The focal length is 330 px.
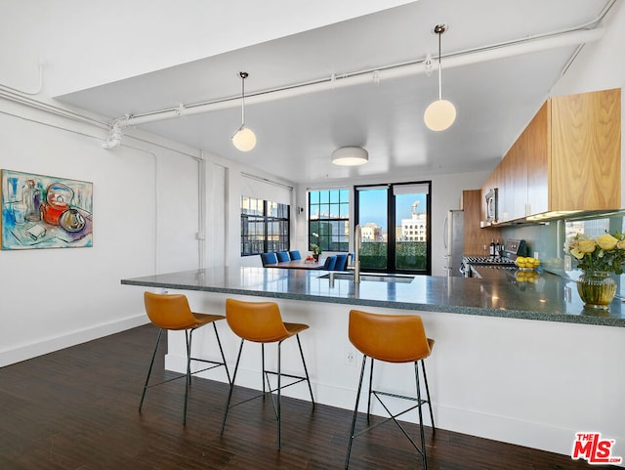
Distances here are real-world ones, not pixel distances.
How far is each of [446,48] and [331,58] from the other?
34.7 inches

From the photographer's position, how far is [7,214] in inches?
127

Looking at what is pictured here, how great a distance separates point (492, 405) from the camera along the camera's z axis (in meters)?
2.07

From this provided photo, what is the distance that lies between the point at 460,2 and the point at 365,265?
724 cm

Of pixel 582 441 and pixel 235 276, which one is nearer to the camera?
pixel 582 441

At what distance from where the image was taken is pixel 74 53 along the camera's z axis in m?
3.29

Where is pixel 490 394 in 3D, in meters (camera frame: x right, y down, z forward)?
(1.12, 1.00, 2.07)

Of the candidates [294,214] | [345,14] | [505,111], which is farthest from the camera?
[294,214]

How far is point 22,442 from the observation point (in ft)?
6.73

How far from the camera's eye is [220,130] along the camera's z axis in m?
4.66

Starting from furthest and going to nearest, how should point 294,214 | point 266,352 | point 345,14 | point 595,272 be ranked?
point 294,214
point 266,352
point 345,14
point 595,272

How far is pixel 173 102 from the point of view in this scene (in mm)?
3596

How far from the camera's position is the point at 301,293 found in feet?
7.17

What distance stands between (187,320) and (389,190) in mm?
6981

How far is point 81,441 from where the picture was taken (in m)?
2.06

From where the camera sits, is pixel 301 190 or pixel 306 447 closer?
pixel 306 447

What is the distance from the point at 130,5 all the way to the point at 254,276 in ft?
8.70

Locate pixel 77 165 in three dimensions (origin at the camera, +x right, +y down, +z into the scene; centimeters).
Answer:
(-277, -82, 387)

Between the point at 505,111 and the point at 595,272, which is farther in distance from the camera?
the point at 505,111

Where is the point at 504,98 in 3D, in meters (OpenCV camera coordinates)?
(1.97, -1.40, 3.38)

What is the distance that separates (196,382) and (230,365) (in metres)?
0.33

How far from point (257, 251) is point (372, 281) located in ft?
17.4

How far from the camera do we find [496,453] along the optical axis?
6.34 ft
